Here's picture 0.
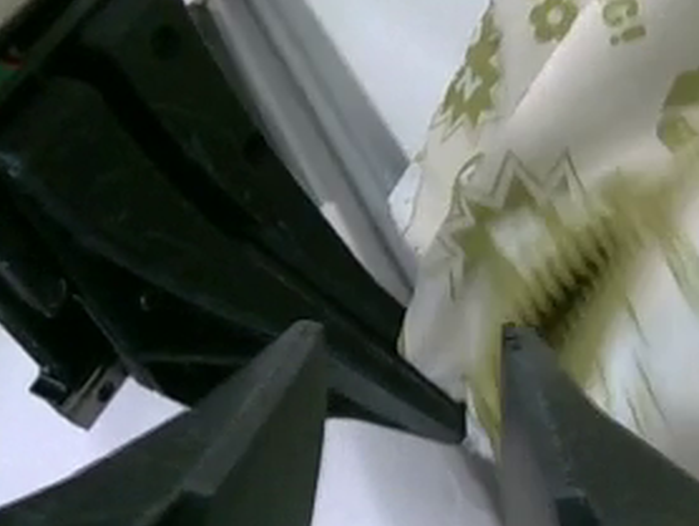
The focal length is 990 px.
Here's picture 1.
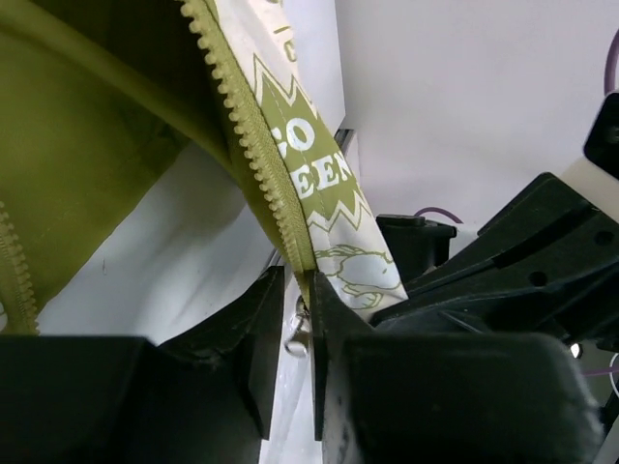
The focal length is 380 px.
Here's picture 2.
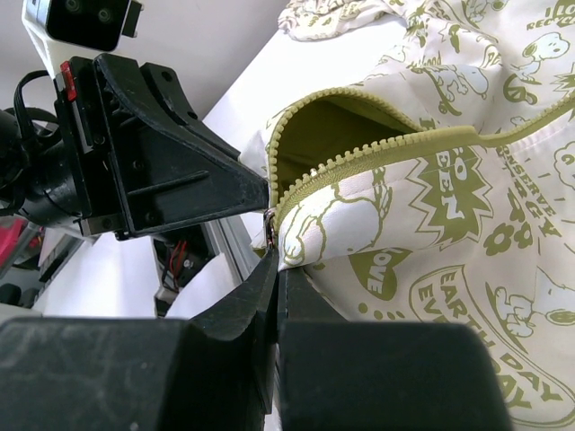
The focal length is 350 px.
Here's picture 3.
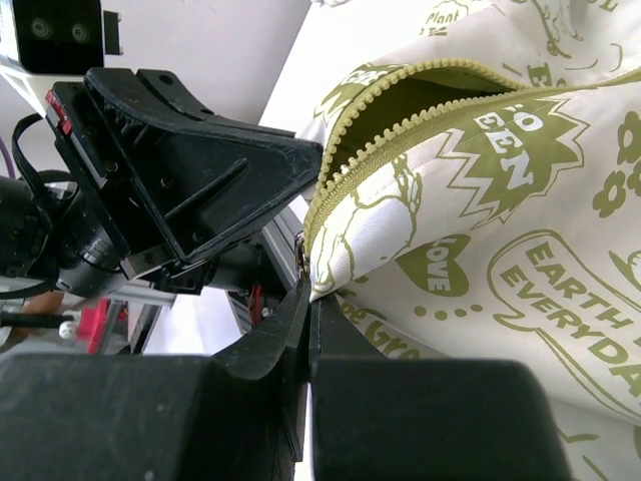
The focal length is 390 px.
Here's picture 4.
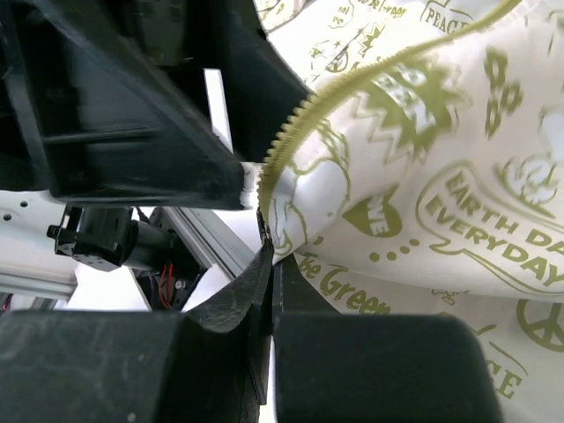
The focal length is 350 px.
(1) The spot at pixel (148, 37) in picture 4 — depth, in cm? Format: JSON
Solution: {"estimate_cm": 15.1}
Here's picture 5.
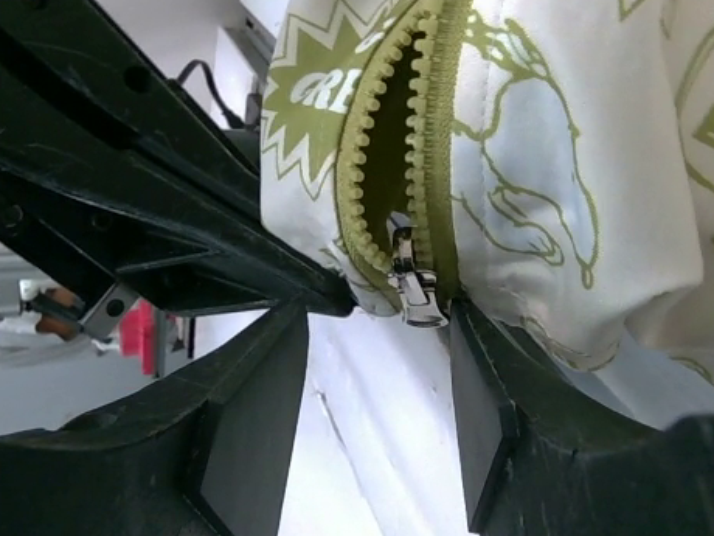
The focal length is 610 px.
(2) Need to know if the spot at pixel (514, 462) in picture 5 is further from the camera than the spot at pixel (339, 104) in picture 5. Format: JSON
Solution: {"estimate": false}
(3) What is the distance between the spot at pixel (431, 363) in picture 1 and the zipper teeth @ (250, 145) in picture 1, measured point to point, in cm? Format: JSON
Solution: {"estimate_cm": 9.5}
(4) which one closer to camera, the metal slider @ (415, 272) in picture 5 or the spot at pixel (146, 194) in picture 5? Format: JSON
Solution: {"estimate": "metal slider @ (415, 272) in picture 5"}
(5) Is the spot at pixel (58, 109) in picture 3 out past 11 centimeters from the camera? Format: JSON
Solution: {"estimate": true}
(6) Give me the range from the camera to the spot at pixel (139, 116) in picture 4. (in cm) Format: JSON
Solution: {"estimate_cm": 11.0}
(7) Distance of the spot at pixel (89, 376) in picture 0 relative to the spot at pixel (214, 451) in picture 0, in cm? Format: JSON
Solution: {"estimate_cm": 16.6}
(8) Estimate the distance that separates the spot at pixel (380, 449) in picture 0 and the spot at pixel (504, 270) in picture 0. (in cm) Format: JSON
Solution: {"estimate_cm": 18.1}
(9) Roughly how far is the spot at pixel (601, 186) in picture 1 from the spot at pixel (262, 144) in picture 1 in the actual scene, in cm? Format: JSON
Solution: {"estimate_cm": 17.7}
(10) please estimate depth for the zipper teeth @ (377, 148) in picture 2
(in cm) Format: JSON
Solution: {"estimate_cm": 13.3}
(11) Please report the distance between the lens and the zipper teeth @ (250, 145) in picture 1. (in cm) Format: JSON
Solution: {"estimate_cm": 11.5}
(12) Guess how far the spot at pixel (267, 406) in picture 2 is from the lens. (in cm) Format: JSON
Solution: {"estimate_cm": 7.7}
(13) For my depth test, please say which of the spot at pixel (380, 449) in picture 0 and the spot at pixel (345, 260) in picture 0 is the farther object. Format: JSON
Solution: {"estimate": "spot at pixel (380, 449) in picture 0"}
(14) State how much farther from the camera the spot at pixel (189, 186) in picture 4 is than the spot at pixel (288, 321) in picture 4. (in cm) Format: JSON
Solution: {"estimate_cm": 7.2}
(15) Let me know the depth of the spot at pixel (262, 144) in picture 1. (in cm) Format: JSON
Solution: {"estimate_cm": 11.5}
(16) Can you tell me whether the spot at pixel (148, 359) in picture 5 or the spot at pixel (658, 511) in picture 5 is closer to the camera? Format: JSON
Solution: {"estimate": "spot at pixel (658, 511) in picture 5"}
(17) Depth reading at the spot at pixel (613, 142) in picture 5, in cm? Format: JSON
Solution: {"estimate_cm": 8.8}
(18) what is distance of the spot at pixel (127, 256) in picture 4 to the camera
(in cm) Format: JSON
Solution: {"estimate_cm": 43.0}
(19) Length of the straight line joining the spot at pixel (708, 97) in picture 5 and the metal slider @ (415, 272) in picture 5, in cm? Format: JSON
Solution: {"estimate_cm": 6.5}
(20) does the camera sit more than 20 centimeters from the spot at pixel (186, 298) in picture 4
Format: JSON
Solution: {"estimate": true}
